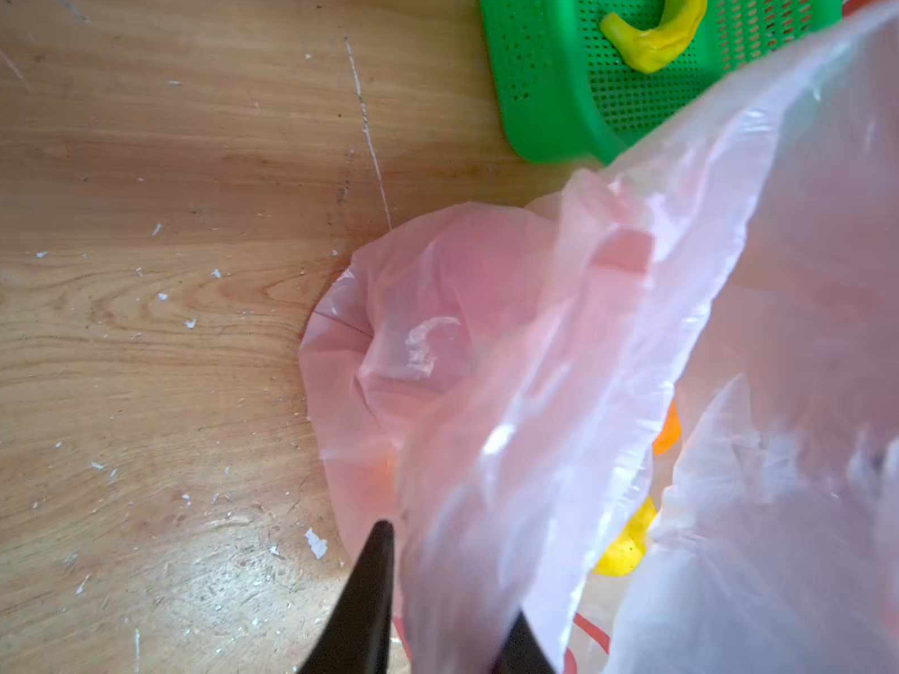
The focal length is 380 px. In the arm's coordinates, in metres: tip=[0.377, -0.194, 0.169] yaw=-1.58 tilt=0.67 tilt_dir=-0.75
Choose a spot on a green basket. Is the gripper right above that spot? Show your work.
Green basket: pixel (580, 105)
Spot straight below the gripper: (301, 417)
Offset right in the picture ≈ 0.119 m
Offset up in the picture ≈ 0.158 m
Picture right, in the arm's axes = (cos(yaw), sin(yaw)) = (cos(-1.58), sin(-1.58)) = (-0.009, -1.000)
Picture up, in the arm's axes = (-sin(yaw), cos(yaw)) = (1.000, -0.009)
Move = offset right * picture right + offset up * picture up = 0.119 * (-0.009, -1.000) + 0.158 * (1.000, -0.009) = (0.157, -0.120) m
Goal = tip + move = (0.377, -0.194) + (0.157, -0.120) = (0.534, -0.314) m
Distance to move = sqrt(0.157^2 + (-0.120)^2) = 0.198 m
Lined up (within 0.02 m)? 0.198 >= 0.02, so no
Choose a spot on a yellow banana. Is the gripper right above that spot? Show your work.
Yellow banana: pixel (651, 48)
Spot straight below the gripper: (301, 417)
Offset right in the picture ≈ 0.282 m
Offset up in the picture ≈ 0.277 m
Picture right, in the arm's axes = (cos(yaw), sin(yaw)) = (cos(-1.58), sin(-1.58)) = (-0.009, -1.000)
Picture up, in the arm's axes = (-sin(yaw), cos(yaw)) = (1.000, -0.009)
Move = offset right * picture right + offset up * picture up = 0.282 * (-0.009, -1.000) + 0.277 * (1.000, -0.009) = (0.274, -0.284) m
Goal = tip + move = (0.377, -0.194) + (0.274, -0.284) = (0.651, -0.478) m
Distance to move = sqrt(0.274^2 + (-0.284)^2) = 0.395 m
Lined up (within 0.02 m)? 0.395 >= 0.02, so no
